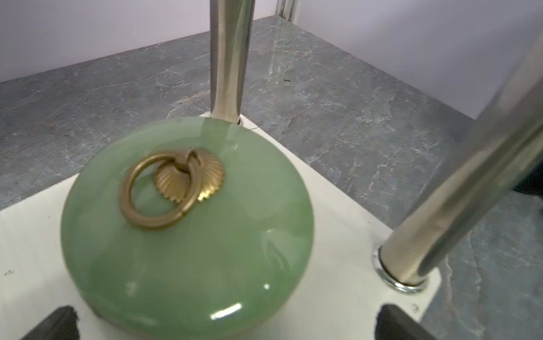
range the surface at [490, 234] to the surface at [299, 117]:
21.5cm
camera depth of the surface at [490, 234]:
32.5cm
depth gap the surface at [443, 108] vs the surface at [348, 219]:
25.6cm
